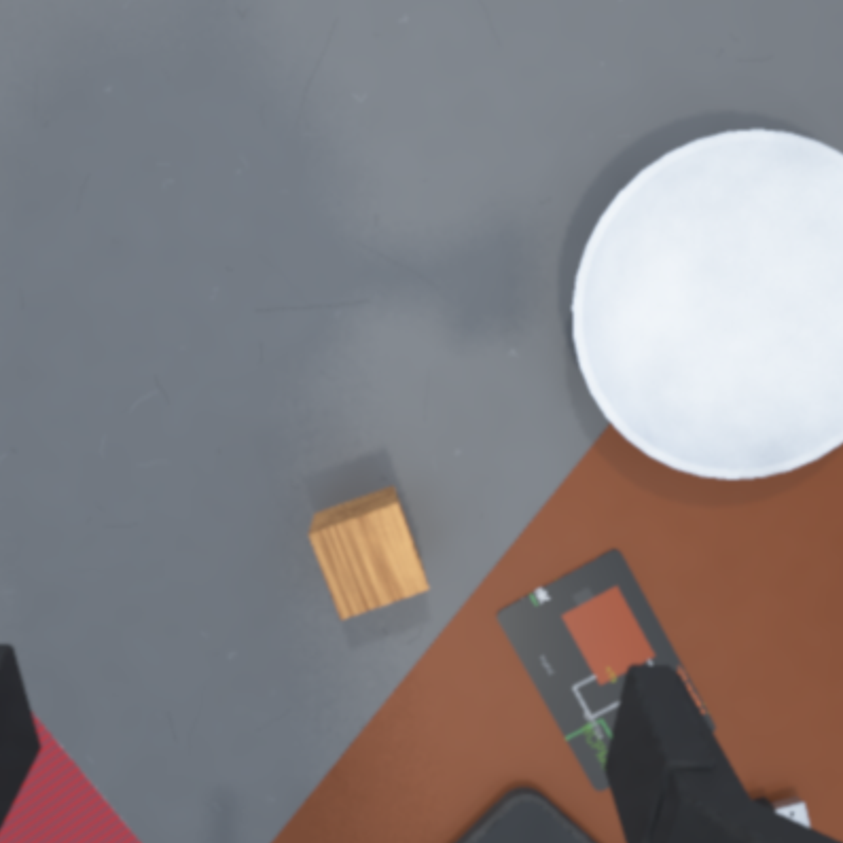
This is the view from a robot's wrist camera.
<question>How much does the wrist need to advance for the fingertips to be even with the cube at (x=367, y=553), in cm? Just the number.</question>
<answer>11.3</answer>
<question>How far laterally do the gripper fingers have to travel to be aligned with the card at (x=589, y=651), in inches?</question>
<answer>right 3.6</answer>
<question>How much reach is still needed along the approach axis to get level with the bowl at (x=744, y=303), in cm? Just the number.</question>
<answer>17.4</answer>
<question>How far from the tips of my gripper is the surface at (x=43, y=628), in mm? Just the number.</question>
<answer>201</answer>
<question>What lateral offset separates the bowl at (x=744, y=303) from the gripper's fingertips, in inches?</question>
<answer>right 5.5</answer>
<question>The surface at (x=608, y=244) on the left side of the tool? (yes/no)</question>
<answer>No</answer>
